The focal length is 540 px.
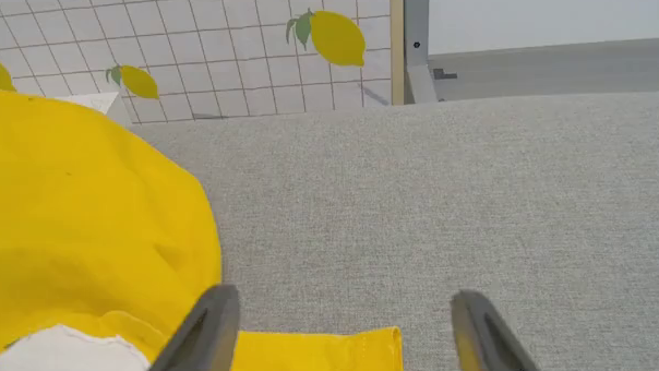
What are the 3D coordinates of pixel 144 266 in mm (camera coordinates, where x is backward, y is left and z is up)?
(-233, 80, -36)

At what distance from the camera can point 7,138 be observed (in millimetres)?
299

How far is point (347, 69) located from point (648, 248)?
667 millimetres

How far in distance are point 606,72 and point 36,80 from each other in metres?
1.027

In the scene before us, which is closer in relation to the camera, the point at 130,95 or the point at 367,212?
the point at 367,212

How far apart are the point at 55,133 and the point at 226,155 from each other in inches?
4.01

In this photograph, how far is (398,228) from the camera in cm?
28.1

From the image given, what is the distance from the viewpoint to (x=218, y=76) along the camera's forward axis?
0.897m

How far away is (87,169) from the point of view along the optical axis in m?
0.283

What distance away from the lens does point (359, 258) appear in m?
0.265

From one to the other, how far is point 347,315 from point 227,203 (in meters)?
0.112

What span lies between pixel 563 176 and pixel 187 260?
0.212 m

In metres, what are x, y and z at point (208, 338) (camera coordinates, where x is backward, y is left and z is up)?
(-0.086, 0.020, -0.025)

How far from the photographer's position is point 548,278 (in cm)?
24.7

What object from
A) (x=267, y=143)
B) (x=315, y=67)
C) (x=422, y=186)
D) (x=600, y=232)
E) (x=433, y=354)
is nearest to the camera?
(x=433, y=354)

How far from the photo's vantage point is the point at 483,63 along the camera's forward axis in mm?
1085

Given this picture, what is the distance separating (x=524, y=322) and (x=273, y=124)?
22.8 cm

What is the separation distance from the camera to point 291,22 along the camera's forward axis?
83.8 centimetres

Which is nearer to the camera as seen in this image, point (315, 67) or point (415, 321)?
point (415, 321)

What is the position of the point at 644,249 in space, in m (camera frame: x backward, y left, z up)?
(-0.262, -0.155, -0.031)

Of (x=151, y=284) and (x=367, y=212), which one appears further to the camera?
(x=367, y=212)

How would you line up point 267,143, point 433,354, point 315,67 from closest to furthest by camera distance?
point 433,354 < point 267,143 < point 315,67

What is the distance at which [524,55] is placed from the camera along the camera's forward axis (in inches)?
41.75
